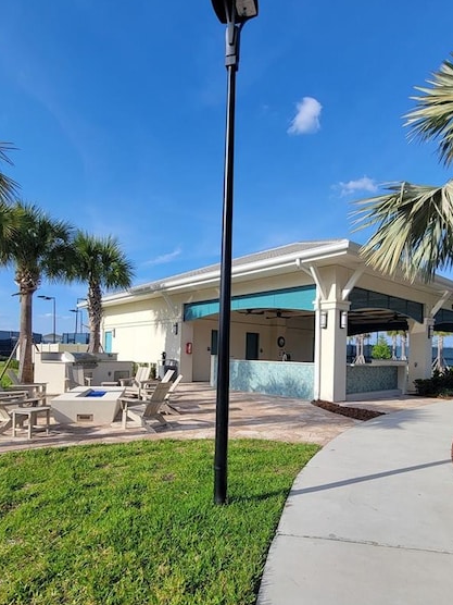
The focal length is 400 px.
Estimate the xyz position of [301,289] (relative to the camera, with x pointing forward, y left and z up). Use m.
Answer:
(13.42, -2.49, 0.33)

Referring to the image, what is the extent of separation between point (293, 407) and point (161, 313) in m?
9.97

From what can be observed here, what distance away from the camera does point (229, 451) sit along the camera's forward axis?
243 inches

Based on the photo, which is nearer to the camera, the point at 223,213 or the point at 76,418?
the point at 223,213

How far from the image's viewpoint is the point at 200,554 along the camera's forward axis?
2955 millimetres

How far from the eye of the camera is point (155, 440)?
7076mm

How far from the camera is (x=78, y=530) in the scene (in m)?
3.39

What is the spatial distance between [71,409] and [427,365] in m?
13.7

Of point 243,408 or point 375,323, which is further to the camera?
point 375,323

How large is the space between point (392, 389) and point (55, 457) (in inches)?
529

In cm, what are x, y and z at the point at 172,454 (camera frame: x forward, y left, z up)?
(603, 84, -238)

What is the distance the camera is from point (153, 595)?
95.6 inches

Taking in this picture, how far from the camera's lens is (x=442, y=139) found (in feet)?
24.0

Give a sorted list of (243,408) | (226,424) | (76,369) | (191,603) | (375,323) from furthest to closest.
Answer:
(375,323), (76,369), (243,408), (226,424), (191,603)

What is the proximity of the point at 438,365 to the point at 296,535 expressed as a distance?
30347 millimetres

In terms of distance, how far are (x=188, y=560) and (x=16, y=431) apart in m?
5.94

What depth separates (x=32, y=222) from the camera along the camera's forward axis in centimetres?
1635

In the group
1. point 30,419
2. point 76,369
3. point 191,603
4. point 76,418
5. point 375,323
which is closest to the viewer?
point 191,603

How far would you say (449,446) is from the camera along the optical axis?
6.68 m

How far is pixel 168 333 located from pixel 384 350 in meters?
20.6

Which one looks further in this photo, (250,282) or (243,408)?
(250,282)

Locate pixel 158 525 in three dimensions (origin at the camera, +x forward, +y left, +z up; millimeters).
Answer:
(3462, 625, -2036)

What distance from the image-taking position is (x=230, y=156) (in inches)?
173
